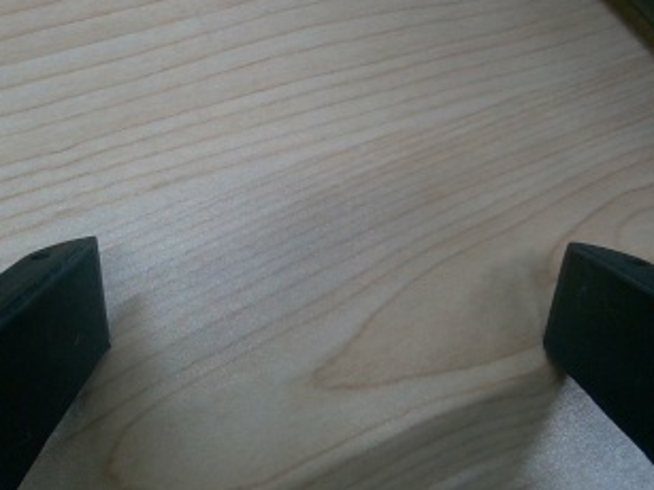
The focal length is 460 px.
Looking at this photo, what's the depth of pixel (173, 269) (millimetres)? Pixel (173, 269) sits about 101 mm away.
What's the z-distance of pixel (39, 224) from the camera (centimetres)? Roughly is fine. Pixel (39, 224) sits about 10 cm away.
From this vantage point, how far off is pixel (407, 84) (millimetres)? About 129 mm from the camera.
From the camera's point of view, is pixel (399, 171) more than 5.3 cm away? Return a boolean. true
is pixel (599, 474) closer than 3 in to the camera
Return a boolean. false
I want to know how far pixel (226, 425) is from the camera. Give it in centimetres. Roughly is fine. Pixel (226, 425) sits about 9 cm away.
